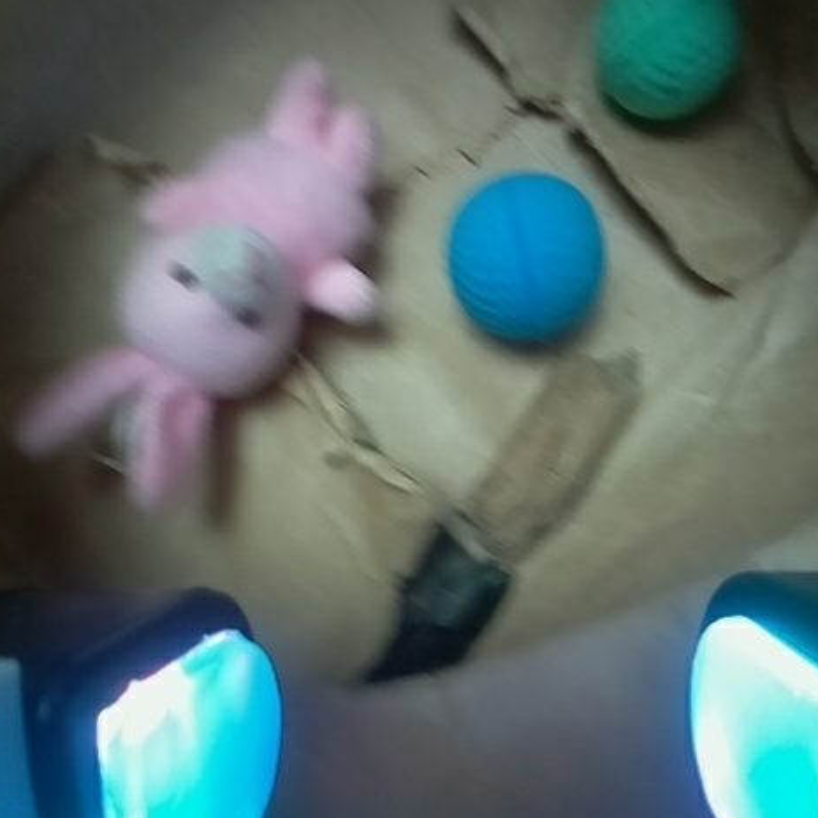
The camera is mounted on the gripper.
Query: To make the blue ball's bounding box enclose the pink bunny as well, do you extend it on the left or right side?
Result: left
Query: From the viewpoint of someone looking back toward the camera, is the pink bunny right of the blue ball?
Result: yes
